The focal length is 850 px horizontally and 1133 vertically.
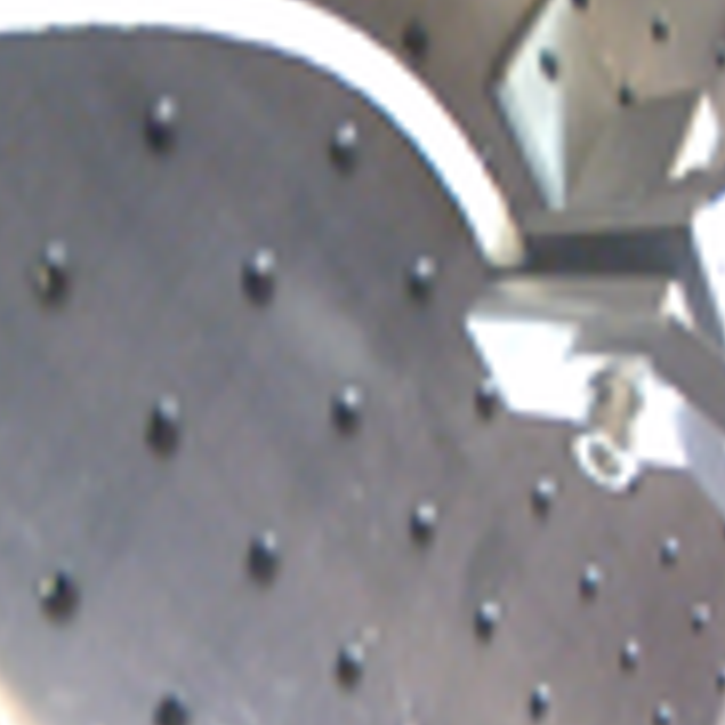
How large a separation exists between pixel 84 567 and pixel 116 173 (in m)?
0.044

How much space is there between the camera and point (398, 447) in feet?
0.510

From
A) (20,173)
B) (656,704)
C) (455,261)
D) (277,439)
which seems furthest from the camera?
(656,704)

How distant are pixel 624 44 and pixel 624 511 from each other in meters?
0.087

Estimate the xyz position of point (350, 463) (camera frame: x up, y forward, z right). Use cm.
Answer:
(-1.3, 14.9, -0.2)

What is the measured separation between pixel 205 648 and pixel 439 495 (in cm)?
5.2

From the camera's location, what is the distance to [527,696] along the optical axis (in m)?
0.179

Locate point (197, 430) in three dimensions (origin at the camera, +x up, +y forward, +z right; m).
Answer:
(-0.008, 0.130, -0.026)

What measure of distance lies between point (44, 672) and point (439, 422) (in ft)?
0.264

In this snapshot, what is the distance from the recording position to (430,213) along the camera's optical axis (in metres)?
0.160

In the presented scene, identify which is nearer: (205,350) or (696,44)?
(205,350)

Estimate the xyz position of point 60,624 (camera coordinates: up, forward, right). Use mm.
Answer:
(-29, 117, -44)

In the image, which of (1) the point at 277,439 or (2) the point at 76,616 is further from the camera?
(1) the point at 277,439

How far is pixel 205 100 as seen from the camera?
130 millimetres

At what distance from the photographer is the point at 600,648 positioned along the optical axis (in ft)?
0.639

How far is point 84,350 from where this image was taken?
119mm

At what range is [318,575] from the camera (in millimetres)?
145

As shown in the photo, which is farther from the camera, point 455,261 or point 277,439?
point 455,261

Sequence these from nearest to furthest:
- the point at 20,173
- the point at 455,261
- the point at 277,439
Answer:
the point at 20,173, the point at 277,439, the point at 455,261

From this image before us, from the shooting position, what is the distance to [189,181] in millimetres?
129

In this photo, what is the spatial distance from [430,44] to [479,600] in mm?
84

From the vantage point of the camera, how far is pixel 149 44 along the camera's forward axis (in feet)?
0.407

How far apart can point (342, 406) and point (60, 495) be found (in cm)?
5.3
